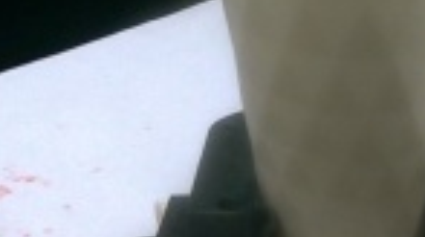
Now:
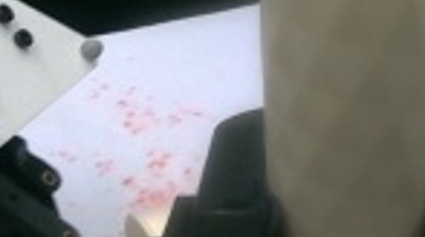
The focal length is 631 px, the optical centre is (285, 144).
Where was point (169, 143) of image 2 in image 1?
out of view
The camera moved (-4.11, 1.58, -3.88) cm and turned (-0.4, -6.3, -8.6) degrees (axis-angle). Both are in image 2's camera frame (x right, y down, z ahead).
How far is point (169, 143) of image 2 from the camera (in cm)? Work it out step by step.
In image 1: out of view, so can't triangulate
Depth by eye ≈ 34.4 cm
